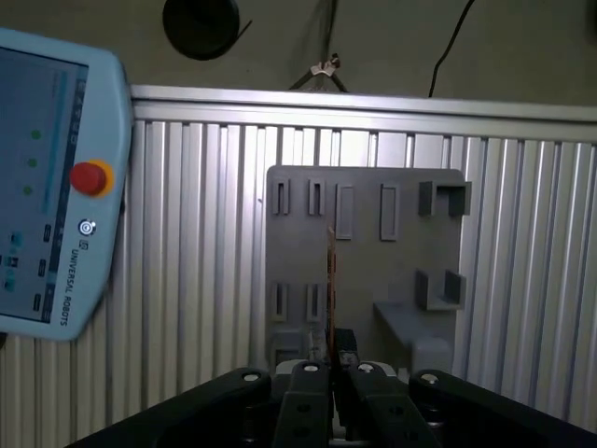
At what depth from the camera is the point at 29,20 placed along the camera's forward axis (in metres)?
1.179

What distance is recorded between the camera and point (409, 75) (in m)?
1.162

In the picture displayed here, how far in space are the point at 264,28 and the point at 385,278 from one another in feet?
3.439

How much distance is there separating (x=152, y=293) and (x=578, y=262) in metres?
0.465

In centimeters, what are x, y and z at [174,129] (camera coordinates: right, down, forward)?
(-13.0, -10.3, 38.4)

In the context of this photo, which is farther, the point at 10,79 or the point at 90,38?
the point at 90,38

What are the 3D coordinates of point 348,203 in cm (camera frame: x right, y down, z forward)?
(5.0, -2.5, 37.9)

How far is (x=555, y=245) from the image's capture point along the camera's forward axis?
397 millimetres

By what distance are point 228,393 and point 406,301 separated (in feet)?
1.065

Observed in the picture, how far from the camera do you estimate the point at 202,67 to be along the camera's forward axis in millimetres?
1171

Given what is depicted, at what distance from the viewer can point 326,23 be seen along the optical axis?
3.787 feet

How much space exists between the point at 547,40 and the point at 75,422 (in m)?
1.519

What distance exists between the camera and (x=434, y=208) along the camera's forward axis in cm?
35.2

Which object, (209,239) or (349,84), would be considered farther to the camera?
(349,84)

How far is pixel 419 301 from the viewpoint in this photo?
0.383 meters

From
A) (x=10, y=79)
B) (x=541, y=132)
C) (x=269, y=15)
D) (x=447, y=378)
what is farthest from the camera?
(x=269, y=15)

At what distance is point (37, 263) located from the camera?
0.365 m
